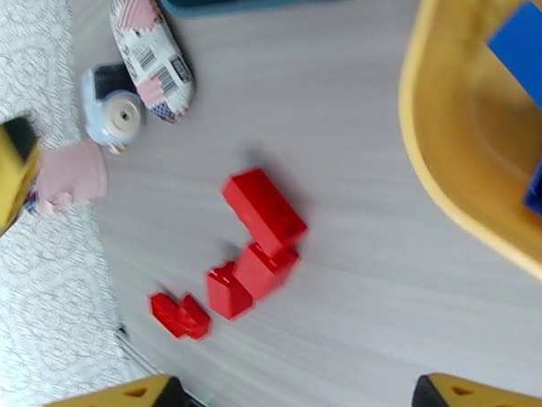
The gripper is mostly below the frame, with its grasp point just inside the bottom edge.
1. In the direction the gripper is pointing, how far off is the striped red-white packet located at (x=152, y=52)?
Roughly 27.6 cm
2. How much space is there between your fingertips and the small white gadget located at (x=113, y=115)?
Roughly 36.2 cm
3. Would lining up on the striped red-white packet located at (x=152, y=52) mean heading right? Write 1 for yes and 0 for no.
0
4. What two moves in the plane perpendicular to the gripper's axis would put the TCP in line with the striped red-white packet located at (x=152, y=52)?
Left 14.1 cm / up 7.0 cm
